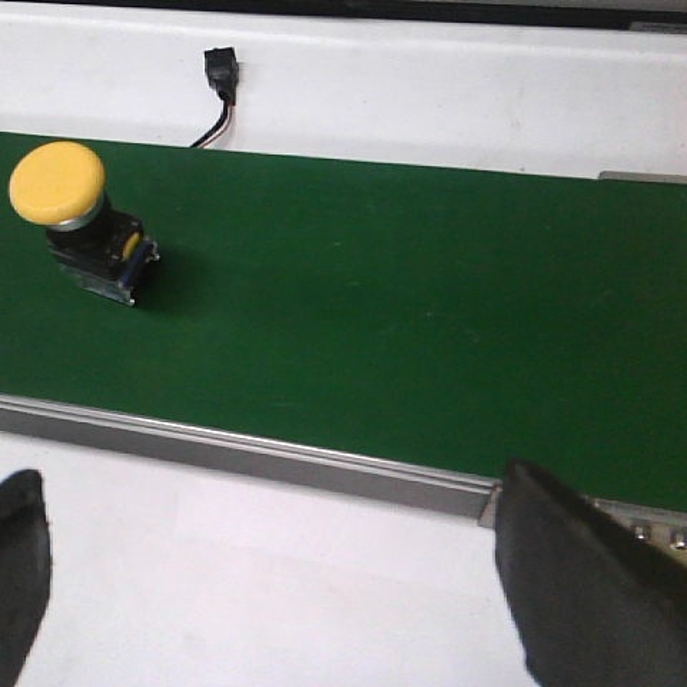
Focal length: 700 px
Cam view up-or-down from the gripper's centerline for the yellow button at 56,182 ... up
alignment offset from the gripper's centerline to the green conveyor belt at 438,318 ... 69mm right and 33mm down
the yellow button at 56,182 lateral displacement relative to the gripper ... 83mm left
